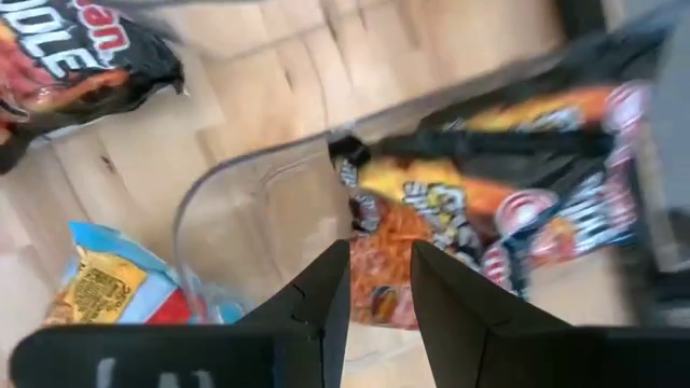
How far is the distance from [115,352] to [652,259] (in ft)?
1.092

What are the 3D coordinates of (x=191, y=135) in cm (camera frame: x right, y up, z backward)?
(-9.6, 3.7, -21.3)

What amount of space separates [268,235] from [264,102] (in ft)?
0.276

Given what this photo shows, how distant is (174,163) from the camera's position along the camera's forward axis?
8.39 inches

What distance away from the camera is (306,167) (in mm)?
226

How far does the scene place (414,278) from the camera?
99 mm

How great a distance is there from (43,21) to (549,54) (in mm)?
289

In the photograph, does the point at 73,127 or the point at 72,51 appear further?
the point at 73,127

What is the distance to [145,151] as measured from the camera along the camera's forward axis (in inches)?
8.26

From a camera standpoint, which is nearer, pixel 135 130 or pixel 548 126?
pixel 548 126

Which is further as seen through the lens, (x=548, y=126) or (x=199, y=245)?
(x=199, y=245)

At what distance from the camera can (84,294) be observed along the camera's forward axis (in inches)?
6.57

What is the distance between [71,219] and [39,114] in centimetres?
7.2

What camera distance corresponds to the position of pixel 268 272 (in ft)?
0.756

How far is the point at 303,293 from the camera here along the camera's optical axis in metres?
0.070

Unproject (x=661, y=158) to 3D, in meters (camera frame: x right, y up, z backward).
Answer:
(0.213, 0.025, -0.236)

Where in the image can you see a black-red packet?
(486, 216)

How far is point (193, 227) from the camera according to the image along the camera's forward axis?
220 mm
